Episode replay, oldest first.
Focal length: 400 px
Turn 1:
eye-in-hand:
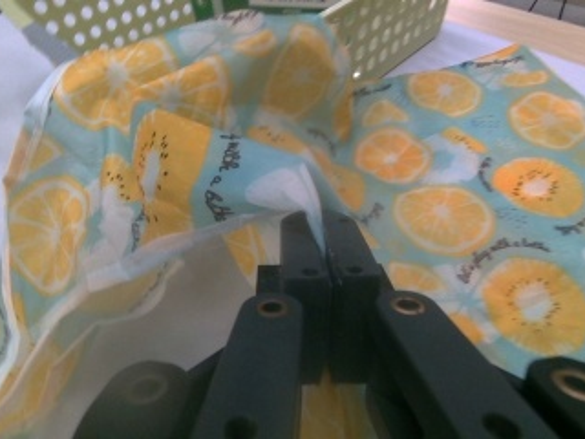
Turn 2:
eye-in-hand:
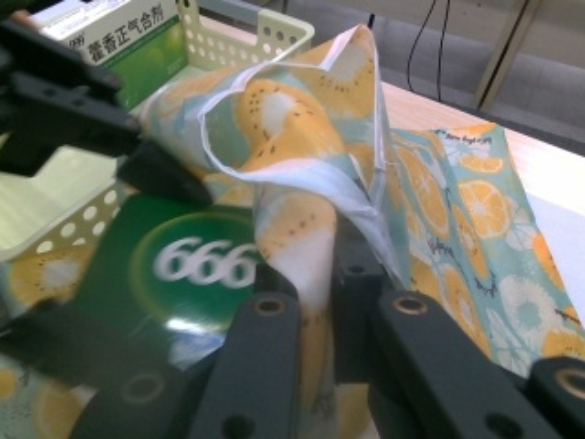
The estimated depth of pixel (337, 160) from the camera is 9.9 centimeters.
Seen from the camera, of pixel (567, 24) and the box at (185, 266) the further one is pixel (567, 24).
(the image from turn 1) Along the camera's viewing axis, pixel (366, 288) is 7.8 centimeters out.
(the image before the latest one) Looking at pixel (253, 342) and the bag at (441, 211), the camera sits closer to pixel (253, 342).
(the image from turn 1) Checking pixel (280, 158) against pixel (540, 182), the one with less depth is pixel (280, 158).
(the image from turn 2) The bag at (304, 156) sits 9.7 centimeters from the camera.
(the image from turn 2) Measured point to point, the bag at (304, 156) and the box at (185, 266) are 7.0 centimeters apart.
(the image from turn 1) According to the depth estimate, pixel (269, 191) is 11.1 centimeters from the camera.
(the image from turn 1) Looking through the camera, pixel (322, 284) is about 7.9 centimeters away.
